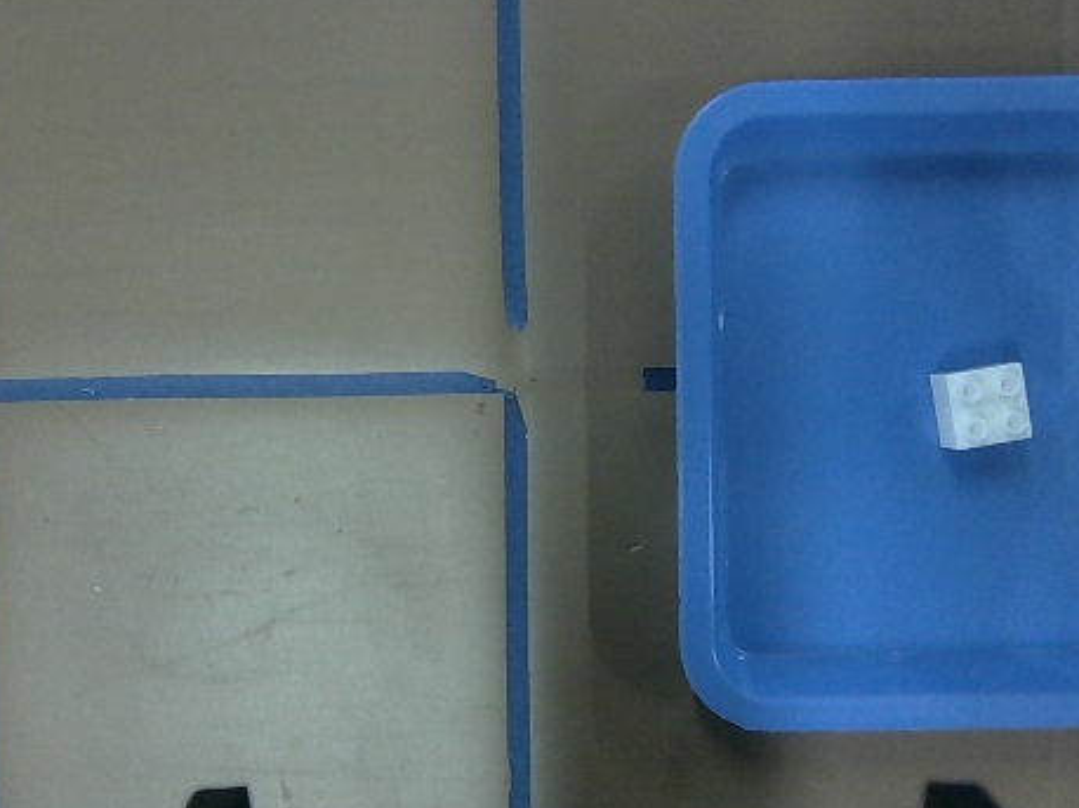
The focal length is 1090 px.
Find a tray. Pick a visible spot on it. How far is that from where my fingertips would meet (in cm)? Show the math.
Where the fingertips would meet: at (592, 796), depth ≈ 16.0 cm
Tray: at (891, 234), depth ≈ 47.2 cm
Ahead = object depth − fingertip depth = 47.2 − 16.0 = 31.2 cm
Right of the fingertips ≈ 15.3 cm
Down from the fingertips ≈ -13.1 cm
Distance = √(ahead² + right² + down²) = √(31.2² + 15.3² + (-13.1)²) = 37.1 cm
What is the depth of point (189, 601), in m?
0.487
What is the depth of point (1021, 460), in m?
0.476
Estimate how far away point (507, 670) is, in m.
0.486
